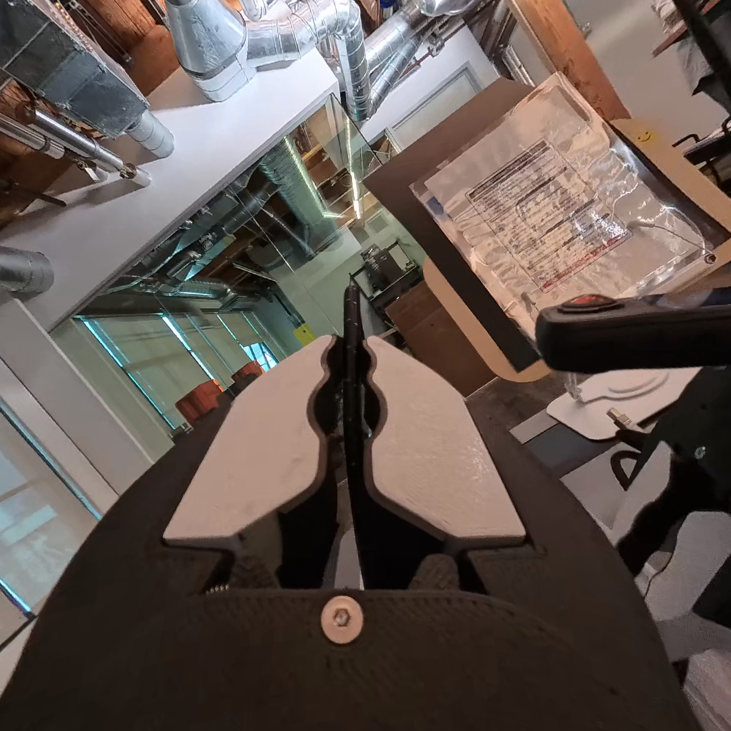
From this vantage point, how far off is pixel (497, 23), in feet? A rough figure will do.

About 12 feet.

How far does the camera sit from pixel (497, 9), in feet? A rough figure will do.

About 11 feet.

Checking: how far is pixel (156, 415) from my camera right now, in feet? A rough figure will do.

About 13 feet.

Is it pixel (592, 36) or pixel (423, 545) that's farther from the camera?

Pixel (592, 36).

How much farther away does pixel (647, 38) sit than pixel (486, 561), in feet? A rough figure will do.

About 13 feet.

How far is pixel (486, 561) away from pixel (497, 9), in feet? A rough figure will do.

About 16 feet.

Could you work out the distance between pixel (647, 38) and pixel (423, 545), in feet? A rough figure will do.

About 20 feet.

